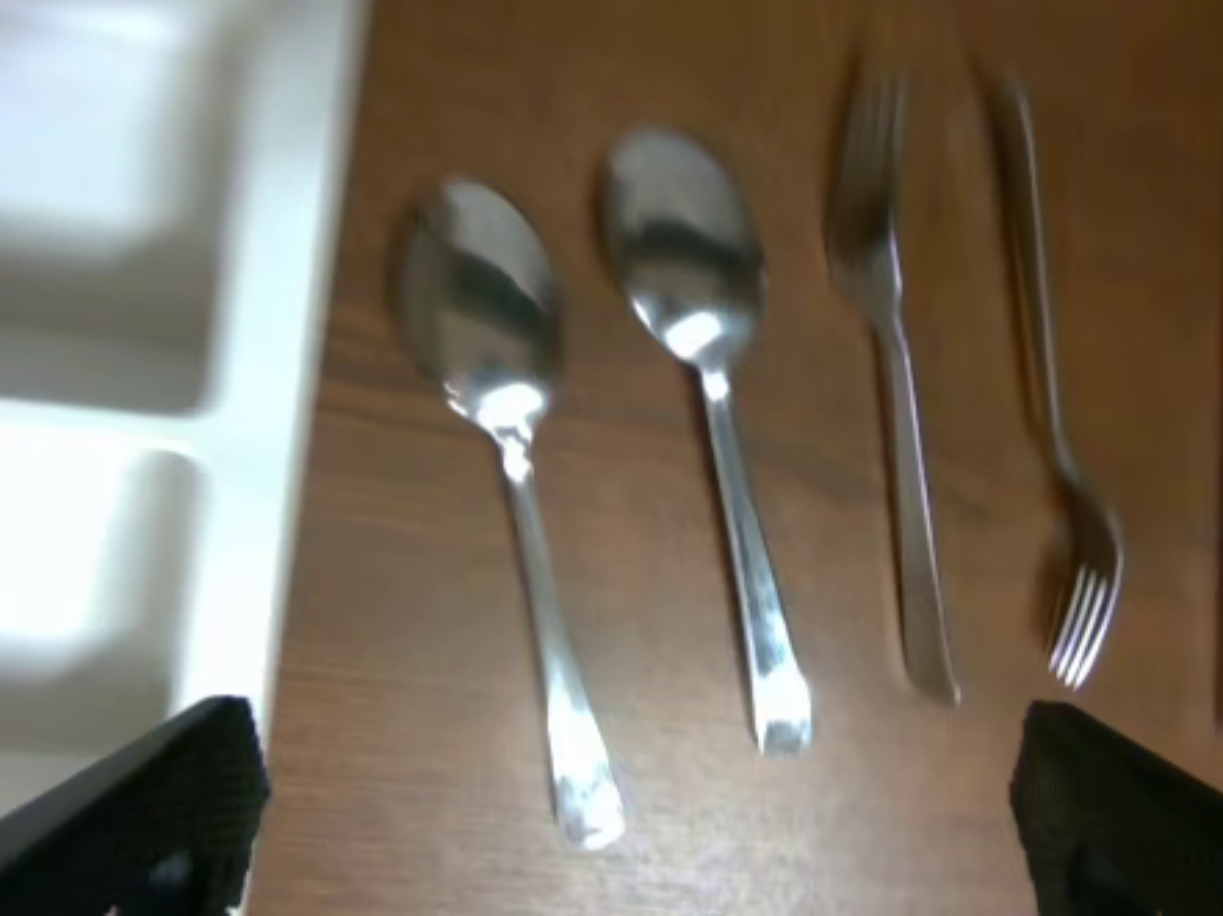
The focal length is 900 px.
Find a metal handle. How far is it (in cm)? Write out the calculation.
Location: (585, 790)
Opposite edges: (515, 441), (596, 848)
Size in pixels = √((596 - 515)² + (848 - 441)²) = 415 px
Physical size ≈ 12.3 cm
Distance from the camera = focal length × physical size / size in pixels = 900 × 12.3 / 415 = 26.7 cm
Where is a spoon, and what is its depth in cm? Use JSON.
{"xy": [480, 283], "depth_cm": 23.7}
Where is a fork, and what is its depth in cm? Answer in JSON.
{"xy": [1094, 588], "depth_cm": 29.8}
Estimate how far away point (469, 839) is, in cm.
25.3
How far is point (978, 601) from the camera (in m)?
0.287
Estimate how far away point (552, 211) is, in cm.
24.2
